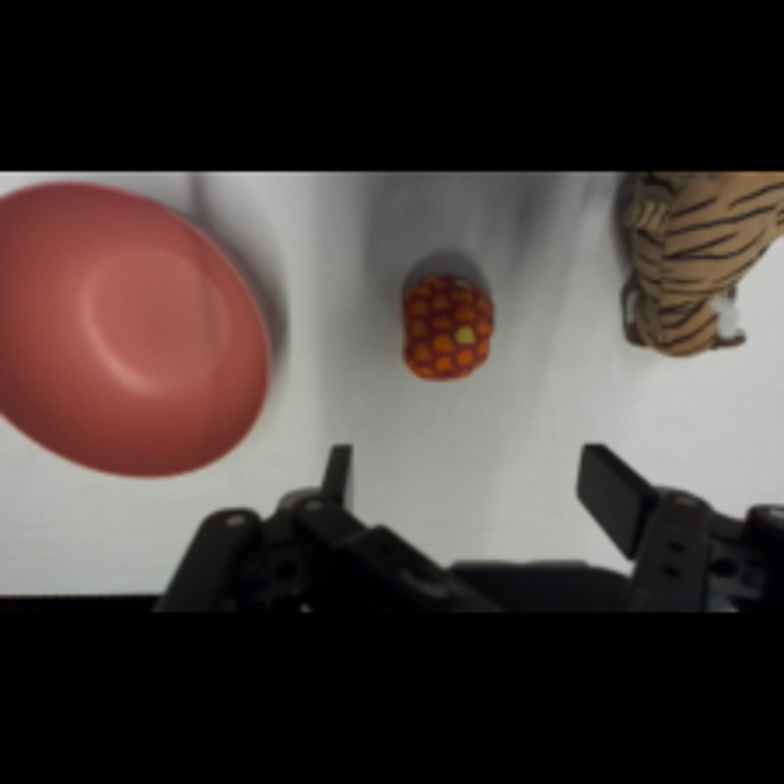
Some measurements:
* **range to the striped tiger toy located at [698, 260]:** 22.4 cm.
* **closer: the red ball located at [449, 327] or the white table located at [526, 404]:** The red ball.
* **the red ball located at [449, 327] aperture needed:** 5.2 cm.
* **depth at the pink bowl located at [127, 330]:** 29.1 cm.
